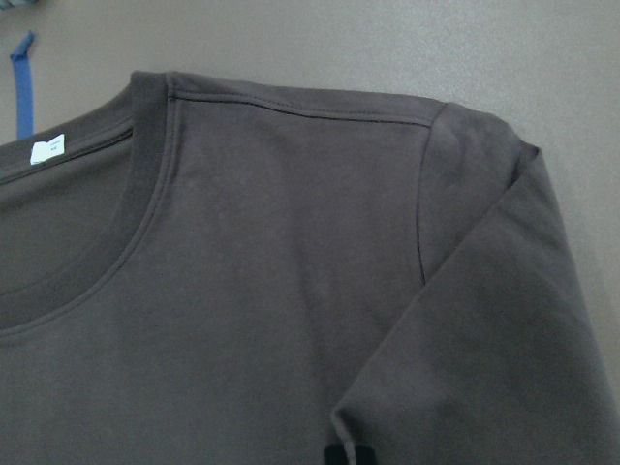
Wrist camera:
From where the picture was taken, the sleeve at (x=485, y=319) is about 0.172 m away.
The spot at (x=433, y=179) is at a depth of 0.193 m.
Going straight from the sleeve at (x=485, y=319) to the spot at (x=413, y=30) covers 0.136 m.
